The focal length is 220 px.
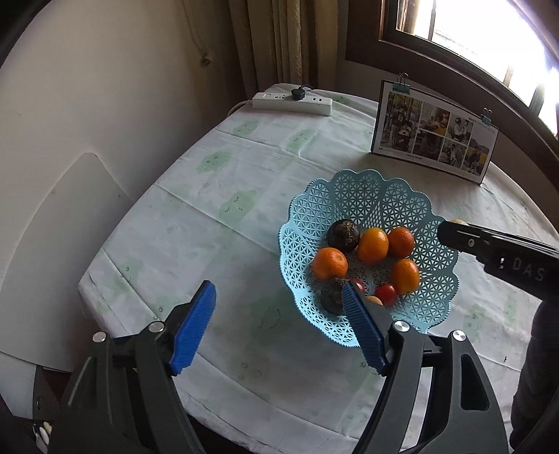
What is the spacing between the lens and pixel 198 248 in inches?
10.87

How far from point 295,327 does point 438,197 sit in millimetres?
325

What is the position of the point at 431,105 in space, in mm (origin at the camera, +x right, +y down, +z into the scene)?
(278, -222, 264)

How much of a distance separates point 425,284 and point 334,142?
29.5 centimetres

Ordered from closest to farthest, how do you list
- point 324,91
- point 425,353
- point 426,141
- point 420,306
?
point 425,353, point 420,306, point 426,141, point 324,91

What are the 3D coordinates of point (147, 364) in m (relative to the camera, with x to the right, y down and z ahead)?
(-0.043, 0.045, 0.051)

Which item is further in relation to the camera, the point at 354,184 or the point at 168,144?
the point at 168,144

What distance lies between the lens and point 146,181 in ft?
1.978

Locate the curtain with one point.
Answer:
[276, 42]

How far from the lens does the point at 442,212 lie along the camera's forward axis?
286mm

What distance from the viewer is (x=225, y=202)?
313 millimetres

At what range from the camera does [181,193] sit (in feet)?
1.076

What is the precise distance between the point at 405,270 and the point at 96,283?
44.1 cm

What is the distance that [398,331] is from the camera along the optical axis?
0.067 metres

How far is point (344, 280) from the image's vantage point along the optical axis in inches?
7.81

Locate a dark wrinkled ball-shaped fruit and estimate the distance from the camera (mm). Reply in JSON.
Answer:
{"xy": [343, 235], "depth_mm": 245}

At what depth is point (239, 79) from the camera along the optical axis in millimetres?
712

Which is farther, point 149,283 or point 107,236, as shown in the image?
point 107,236

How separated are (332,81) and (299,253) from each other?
724 millimetres
